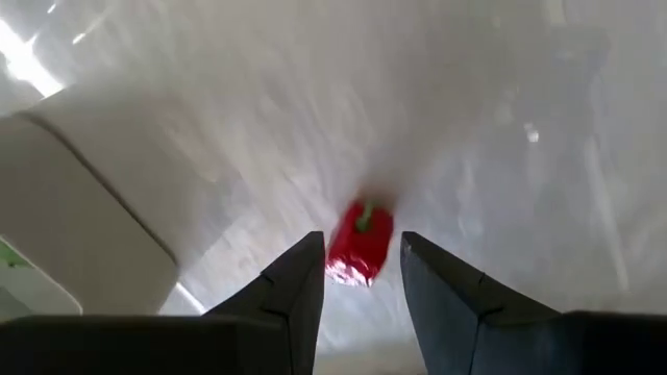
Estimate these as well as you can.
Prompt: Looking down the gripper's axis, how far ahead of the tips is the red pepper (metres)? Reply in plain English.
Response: 0.027 metres along the approach axis.

